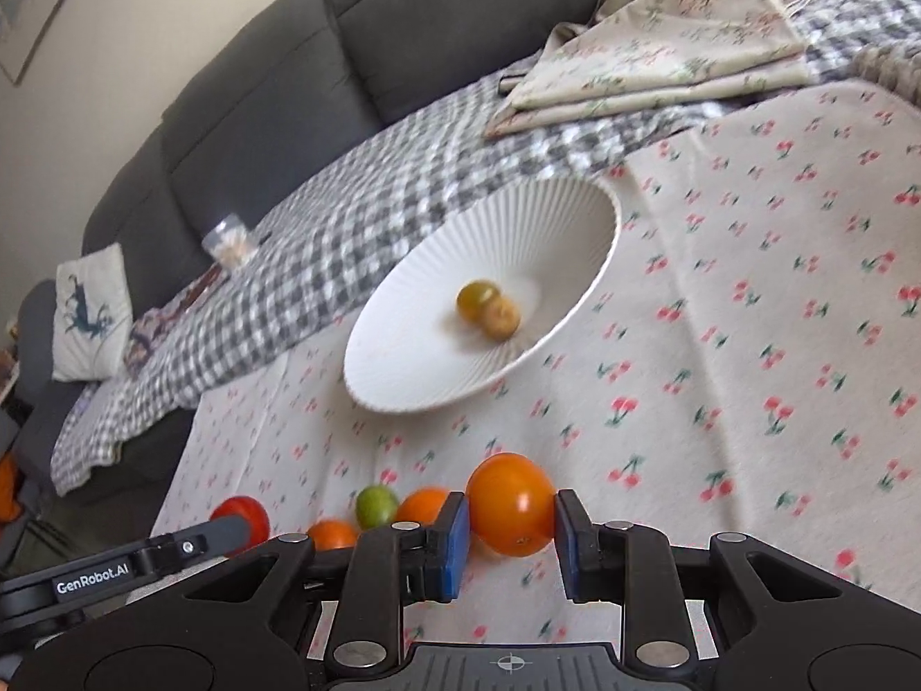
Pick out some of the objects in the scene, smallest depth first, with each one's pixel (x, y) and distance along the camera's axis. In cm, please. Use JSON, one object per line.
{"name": "green tomato", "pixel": [376, 506], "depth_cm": 27.6}
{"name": "small brown fruit", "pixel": [500, 319], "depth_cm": 32.4}
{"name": "green tomato", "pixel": [471, 299], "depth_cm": 34.8}
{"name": "white bowl", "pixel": [547, 244], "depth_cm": 35.9}
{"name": "white cushion", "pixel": [93, 318], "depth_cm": 109.0}

